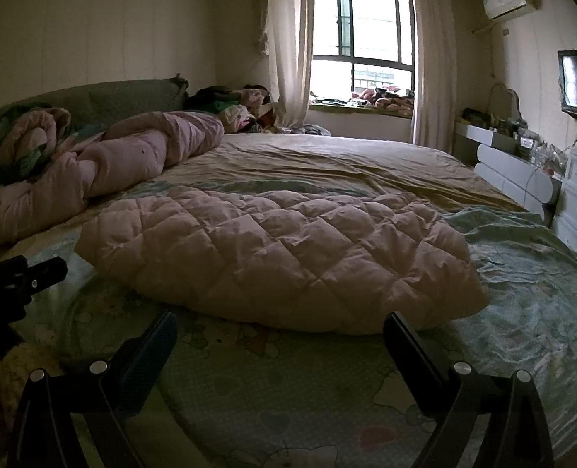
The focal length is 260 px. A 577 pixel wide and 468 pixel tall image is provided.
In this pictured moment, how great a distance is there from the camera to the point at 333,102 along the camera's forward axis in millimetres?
2706

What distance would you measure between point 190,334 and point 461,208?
0.728m

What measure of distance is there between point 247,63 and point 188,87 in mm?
854

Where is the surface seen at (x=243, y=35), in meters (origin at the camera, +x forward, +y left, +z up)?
(2.320, 0.511, 2.384)

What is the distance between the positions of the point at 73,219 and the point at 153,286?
64.6 centimetres

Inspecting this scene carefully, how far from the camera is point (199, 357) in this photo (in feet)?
0.846

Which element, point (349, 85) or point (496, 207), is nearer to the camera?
point (496, 207)

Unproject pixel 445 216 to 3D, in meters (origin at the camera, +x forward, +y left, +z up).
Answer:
(0.562, -0.404, 0.049)

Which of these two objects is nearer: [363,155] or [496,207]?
[496,207]

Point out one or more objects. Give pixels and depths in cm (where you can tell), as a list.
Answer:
- quilted pink garment (282, 261): 30.3 cm
- bed (531, 344)
- rolled pink duvet (88, 178): 66.8 cm

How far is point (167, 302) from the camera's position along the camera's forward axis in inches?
12.41

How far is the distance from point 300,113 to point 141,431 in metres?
2.816

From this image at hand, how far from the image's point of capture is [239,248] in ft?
1.022

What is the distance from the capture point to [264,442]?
17.2cm

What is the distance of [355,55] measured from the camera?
106.24 inches

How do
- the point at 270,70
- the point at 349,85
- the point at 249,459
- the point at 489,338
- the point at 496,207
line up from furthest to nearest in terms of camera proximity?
the point at 349,85 → the point at 270,70 → the point at 496,207 → the point at 489,338 → the point at 249,459

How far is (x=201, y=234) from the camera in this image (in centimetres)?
32.4

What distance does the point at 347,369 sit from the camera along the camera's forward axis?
0.244 meters
